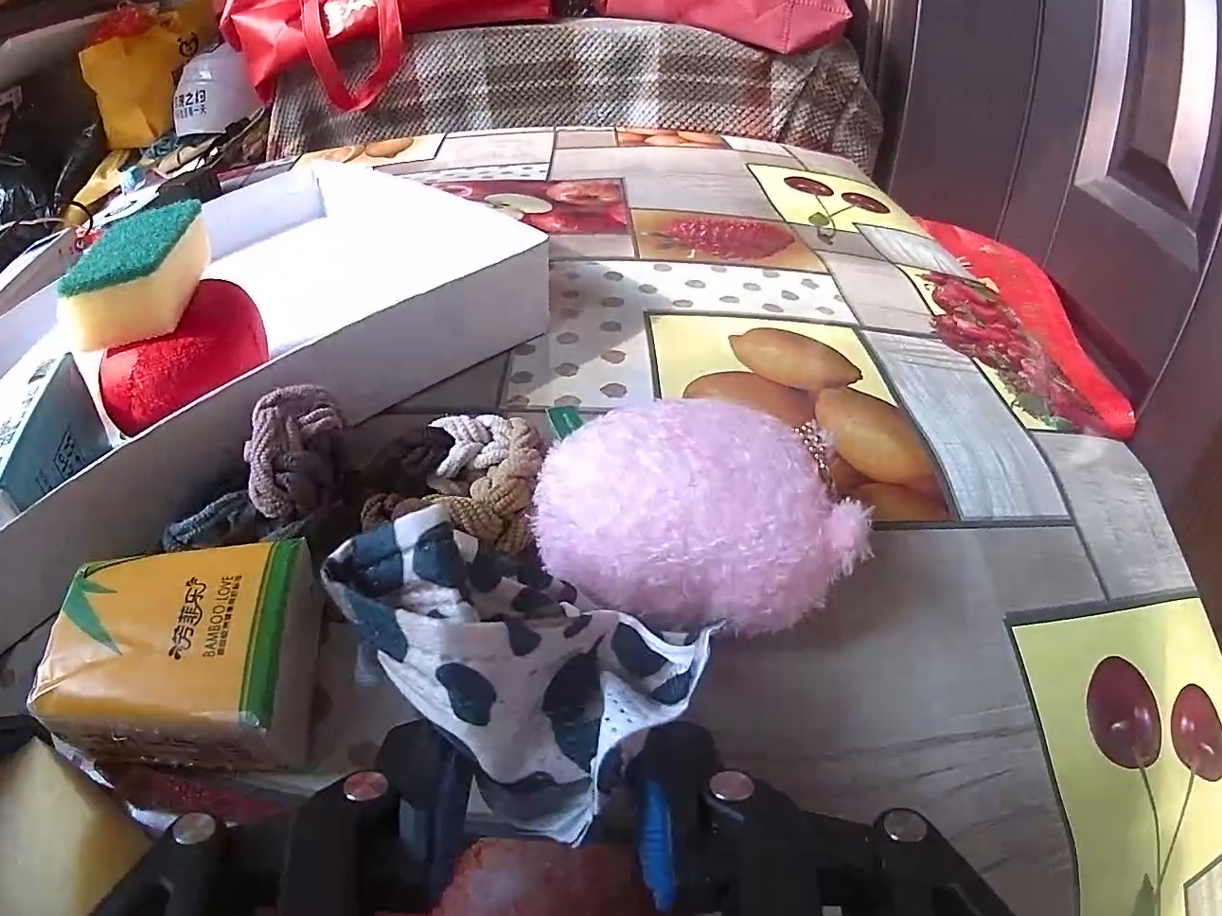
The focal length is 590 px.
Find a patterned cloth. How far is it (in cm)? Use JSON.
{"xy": [536, 679], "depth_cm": 8.9}
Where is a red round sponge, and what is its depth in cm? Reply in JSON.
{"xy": [157, 377], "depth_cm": 15.3}
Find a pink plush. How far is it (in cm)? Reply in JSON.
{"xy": [683, 513], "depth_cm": 11.6}
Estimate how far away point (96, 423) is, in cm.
17.2
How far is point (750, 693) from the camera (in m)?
0.13
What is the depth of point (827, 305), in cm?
24.7
